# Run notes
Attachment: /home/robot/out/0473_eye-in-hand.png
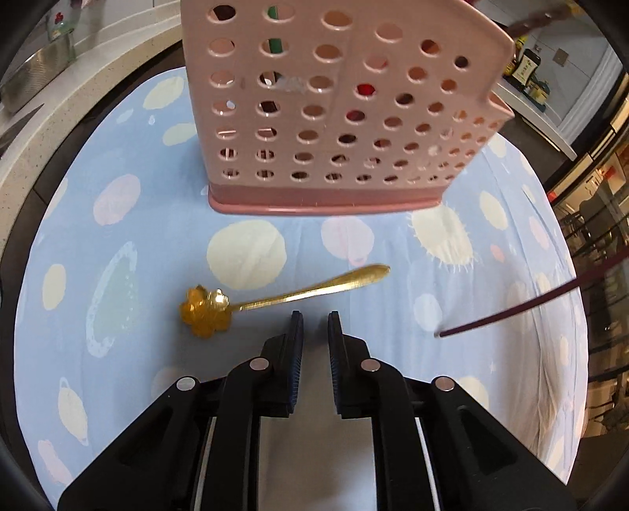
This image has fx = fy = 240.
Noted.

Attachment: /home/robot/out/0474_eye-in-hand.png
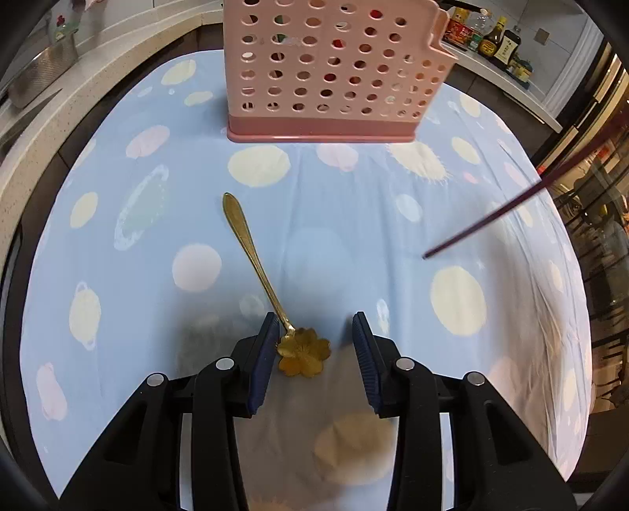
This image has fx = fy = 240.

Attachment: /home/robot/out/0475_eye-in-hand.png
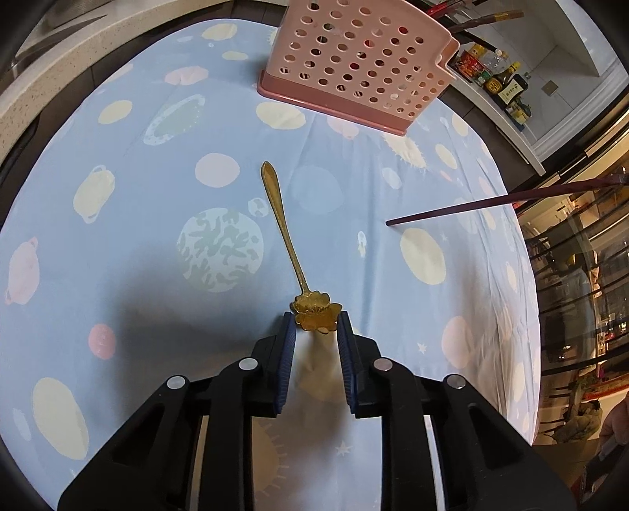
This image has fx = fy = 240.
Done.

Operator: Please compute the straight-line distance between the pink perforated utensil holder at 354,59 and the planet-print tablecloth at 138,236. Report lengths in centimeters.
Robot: Around 21.7 cm
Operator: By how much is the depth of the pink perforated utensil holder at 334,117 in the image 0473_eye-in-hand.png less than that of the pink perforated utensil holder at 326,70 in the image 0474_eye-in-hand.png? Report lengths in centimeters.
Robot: 4.3 cm
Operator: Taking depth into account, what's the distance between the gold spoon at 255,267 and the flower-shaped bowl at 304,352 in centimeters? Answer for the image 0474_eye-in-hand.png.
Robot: Around 5.4 cm
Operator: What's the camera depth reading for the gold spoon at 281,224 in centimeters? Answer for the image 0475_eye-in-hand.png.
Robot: Around 14.9 cm
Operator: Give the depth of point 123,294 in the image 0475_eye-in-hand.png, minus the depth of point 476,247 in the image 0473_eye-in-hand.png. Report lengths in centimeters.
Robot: -7.4 cm
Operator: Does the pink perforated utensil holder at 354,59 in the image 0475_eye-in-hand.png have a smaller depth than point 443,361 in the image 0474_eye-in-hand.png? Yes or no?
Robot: No
